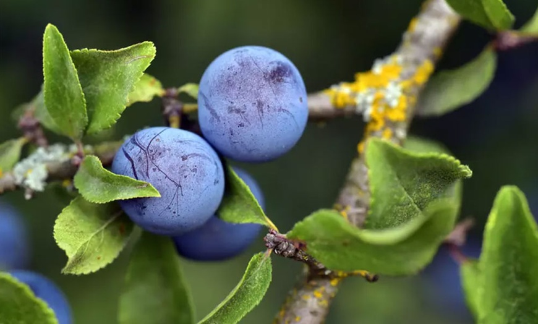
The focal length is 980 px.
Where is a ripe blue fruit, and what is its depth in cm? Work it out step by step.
Location: (252, 104)
Edges: (243, 47), (261, 161)
Size in the image = sqrt((261 - 243)^2 + (161 - 47)^2) = 115 px
Real size: about 1.3 cm
Depth = focal length * real size / size in the image = 980 * 1.3 / 115 = 11.1 cm
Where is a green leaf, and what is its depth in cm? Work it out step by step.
Location: (376, 243)
Edges: (288, 237), (449, 232)
Size in the image = sqrt((449 - 288)^2 + (237 - 232)^2) = 161 px
Real size: about 1.5 cm
Depth = focal length * real size / size in the image = 980 * 1.5 / 161 = 9.1 cm
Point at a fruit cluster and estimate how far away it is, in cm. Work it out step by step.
Location: (195, 161)
Edges: (157, 233), (282, 55)
Size in the image = sqrt((282 - 157)^2 + (233 - 55)^2) = 218 px
Real size: about 2.5 cm
Depth = focal length * real size / size in the image = 980 * 2.5 / 218 = 11.2 cm
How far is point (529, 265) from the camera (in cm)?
9.6
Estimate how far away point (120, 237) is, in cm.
11.6
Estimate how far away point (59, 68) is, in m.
0.110
